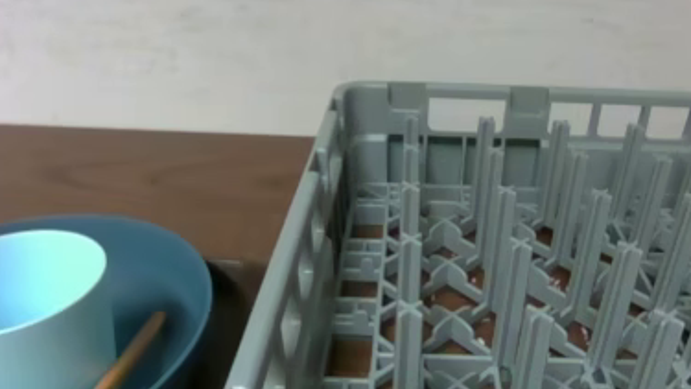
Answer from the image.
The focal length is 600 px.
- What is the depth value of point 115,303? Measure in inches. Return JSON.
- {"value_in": 14.9}
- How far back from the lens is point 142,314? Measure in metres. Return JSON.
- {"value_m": 0.368}
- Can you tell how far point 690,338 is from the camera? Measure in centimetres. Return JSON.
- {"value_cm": 29.9}
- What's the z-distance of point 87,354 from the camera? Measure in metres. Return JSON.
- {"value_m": 0.265}
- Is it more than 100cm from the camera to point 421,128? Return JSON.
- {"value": false}
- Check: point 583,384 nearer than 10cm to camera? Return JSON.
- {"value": false}
